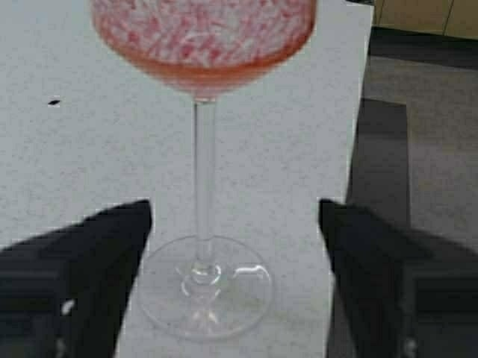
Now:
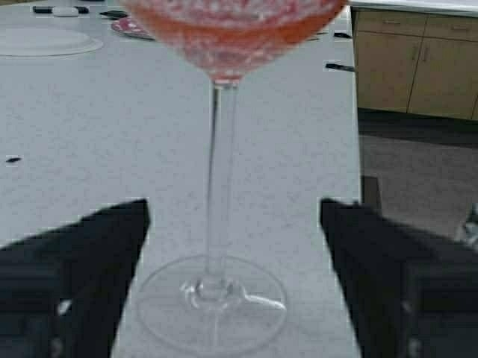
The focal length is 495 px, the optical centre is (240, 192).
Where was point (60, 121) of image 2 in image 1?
[92, 63]
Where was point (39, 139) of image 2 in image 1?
[75, 81]
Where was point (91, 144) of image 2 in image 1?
[120, 87]
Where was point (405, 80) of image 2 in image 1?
[444, 0]
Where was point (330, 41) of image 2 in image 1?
out of view
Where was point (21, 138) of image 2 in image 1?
[59, 80]
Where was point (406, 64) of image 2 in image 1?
out of view
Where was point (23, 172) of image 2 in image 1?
[64, 114]
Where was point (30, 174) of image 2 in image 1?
[69, 117]
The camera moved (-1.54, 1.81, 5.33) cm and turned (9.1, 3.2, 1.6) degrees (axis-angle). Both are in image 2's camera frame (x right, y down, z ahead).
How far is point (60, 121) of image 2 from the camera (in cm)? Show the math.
Same point in image 1: (92, 63)
Lens distortion: small
With the camera's turn undone = (92, 63) rotated by (-9.1, -3.2, -1.6) degrees = (63, 147)
Disparity in y = 147 − 121 = 26 px
Pixels from centre = 147 − 192 = -45 px
Depth = (focal length × move down − pixels from centre × move ahead) ÷ disparity = (495 × 1.81 − (-45) × 5.33) ÷ 26 = (895.95 − (-239.85)) ÷ 26 = 1135.8 ÷ 26 = 43.7 cm
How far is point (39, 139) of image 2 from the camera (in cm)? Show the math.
Same point in image 1: (75, 81)
Lens distortion: small
With the camera's turn undone = (75, 81) rotated by (-9.1, -3.2, -1.6) degrees = (46, 165)
Disparity in y = 165 − 139 = 26 px
Pixels from centre = 165 − 192 = -27 px
Depth = (focal length × move down − pixels from centre × move ahead) ÷ disparity = (495 × 1.81 − (-27) × 5.33) ÷ 26 = (895.95 − (-143.91)) ÷ 26 = 1039.86 ÷ 26 = 40.0 cm
